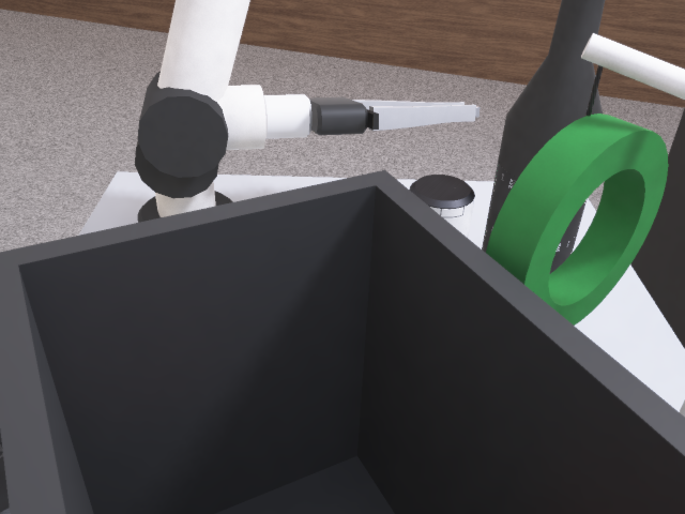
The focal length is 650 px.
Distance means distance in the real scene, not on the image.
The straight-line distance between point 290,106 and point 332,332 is 288 millimeters.
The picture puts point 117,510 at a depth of 379 millimeters.
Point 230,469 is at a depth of 408 millimeters.
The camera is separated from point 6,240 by 2086 millimeters.
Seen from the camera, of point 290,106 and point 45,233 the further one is point 45,233.
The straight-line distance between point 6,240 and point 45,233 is 115 millimeters.
